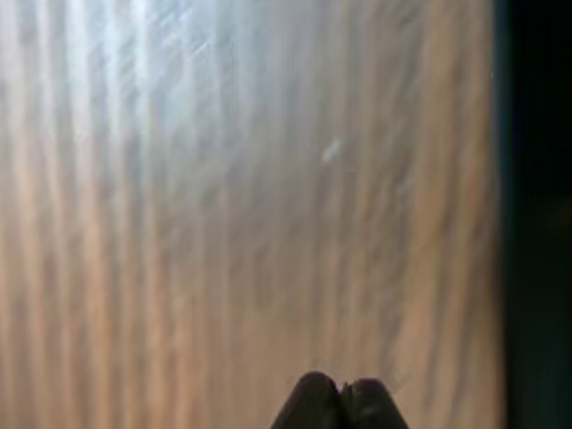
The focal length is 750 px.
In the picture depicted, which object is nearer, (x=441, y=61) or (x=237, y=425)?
(x=441, y=61)

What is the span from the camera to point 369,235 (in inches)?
4.70

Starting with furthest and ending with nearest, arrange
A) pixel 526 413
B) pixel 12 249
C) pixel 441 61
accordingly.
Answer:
pixel 12 249, pixel 526 413, pixel 441 61

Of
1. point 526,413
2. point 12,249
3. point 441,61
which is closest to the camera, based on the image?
point 441,61

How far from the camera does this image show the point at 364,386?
0.09m

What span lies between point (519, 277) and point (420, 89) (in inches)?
1.27

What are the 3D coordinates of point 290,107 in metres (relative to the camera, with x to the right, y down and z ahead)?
(0.001, -0.016, 0.114)

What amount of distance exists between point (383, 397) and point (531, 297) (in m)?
0.04

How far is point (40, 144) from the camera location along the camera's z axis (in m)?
0.13

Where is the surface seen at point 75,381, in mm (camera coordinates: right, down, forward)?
(-42, 33, 157)

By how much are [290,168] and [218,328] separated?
3.6 centimetres

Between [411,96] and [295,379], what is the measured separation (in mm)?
58

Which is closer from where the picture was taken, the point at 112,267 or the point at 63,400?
the point at 112,267

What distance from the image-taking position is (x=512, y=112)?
10.1 cm

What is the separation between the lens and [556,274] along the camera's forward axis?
4.32 inches

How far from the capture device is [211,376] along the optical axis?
5.69 inches

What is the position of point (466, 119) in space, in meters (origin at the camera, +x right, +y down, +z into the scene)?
(0.026, -0.014, 0.105)

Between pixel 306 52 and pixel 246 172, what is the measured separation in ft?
0.08

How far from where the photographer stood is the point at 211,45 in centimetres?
11.4

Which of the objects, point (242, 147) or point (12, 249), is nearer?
point (242, 147)

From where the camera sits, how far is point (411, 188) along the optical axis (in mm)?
113

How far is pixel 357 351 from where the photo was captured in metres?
0.13

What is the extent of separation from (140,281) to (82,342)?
22 millimetres
